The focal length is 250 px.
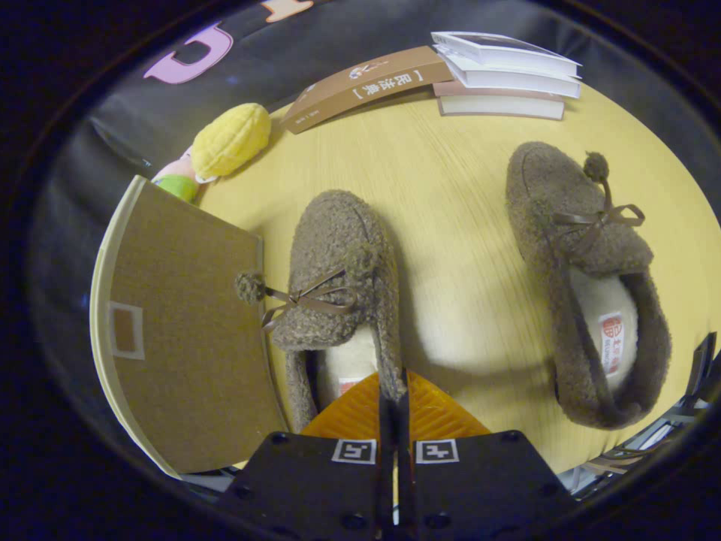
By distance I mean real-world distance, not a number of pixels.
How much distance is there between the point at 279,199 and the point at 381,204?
146mm

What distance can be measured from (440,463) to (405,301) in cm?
15.0

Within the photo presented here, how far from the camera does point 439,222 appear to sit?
20.5cm

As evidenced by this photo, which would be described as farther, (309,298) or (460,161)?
(460,161)

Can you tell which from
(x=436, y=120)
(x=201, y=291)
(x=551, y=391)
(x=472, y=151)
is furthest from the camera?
(x=436, y=120)

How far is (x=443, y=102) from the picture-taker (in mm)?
229

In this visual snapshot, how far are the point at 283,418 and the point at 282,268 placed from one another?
6.99 inches

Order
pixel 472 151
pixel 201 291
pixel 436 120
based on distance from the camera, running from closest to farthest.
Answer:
1. pixel 201 291
2. pixel 472 151
3. pixel 436 120

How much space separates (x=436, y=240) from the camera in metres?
0.200

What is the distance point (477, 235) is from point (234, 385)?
0.258 m

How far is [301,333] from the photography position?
0.127 m

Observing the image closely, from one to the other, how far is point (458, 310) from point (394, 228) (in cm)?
10.1

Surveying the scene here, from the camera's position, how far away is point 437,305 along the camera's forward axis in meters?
0.182

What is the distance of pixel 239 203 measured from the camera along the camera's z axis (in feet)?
1.093

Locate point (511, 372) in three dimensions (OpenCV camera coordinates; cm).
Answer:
(10.8, 8.7, 14.2)

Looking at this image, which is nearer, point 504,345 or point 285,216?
point 504,345

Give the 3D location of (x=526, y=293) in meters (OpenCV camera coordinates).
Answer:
(0.126, 0.019, 0.157)

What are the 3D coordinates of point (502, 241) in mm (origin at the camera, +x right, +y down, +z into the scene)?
(115, -29, 177)

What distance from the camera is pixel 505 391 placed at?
13.9 centimetres

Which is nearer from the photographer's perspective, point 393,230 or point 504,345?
point 504,345

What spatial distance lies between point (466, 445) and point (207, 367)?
19.2cm

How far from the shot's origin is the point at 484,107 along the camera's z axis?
216 mm

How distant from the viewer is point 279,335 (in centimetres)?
13.5
